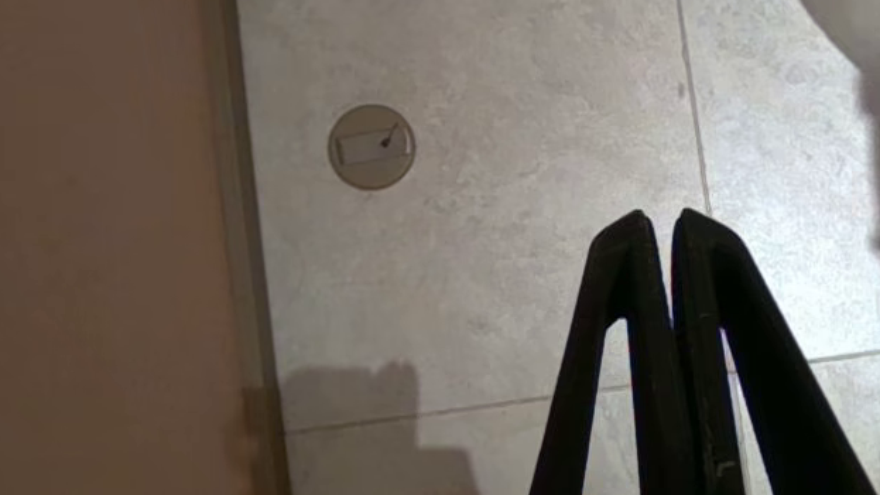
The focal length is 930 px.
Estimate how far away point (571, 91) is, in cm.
63.5
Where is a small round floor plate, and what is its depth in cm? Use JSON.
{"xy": [370, 136], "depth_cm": 63.0}
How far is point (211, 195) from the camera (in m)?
0.549
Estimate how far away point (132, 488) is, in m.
0.422
